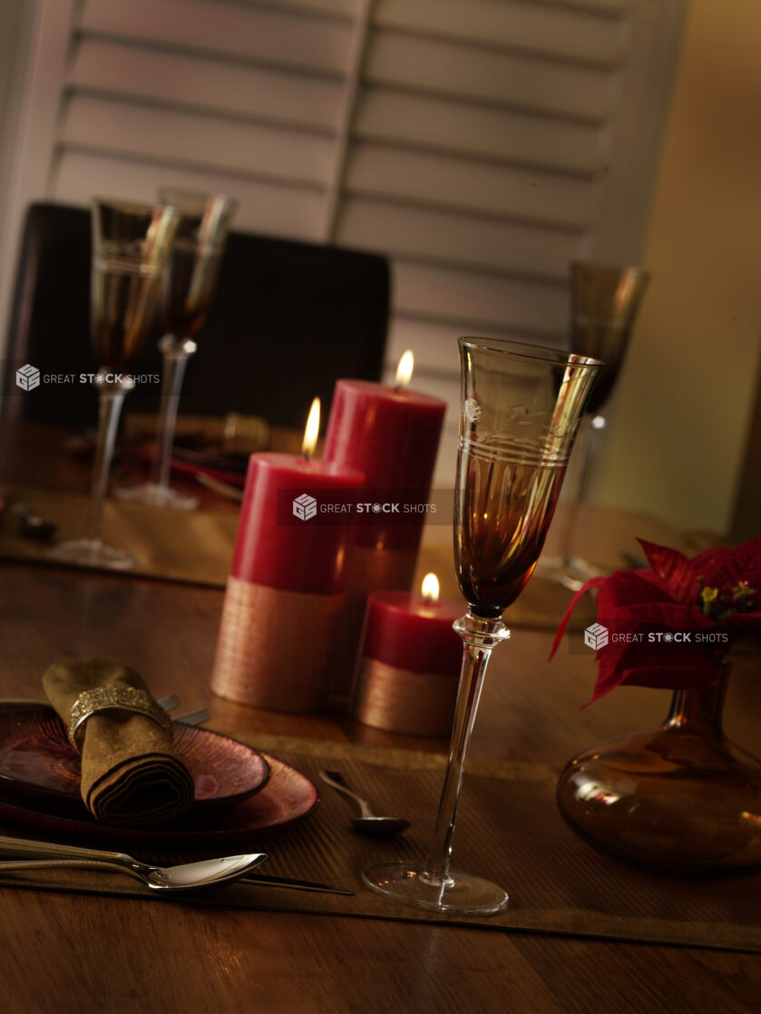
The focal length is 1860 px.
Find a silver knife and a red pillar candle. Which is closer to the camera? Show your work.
Silver knife: at (293, 884), depth ~ 79.6 cm
Red pillar candle: at (389, 473), depth ~ 105.0 cm
Compare the depths: 79.6 < 105.0
Answer: silver knife
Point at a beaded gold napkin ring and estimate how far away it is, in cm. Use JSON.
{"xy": [113, 702], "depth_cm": 84.0}
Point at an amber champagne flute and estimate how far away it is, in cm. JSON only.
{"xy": [492, 557], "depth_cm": 80.9}
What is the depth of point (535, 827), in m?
0.916
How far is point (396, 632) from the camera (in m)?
1.009
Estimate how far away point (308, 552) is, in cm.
100.8
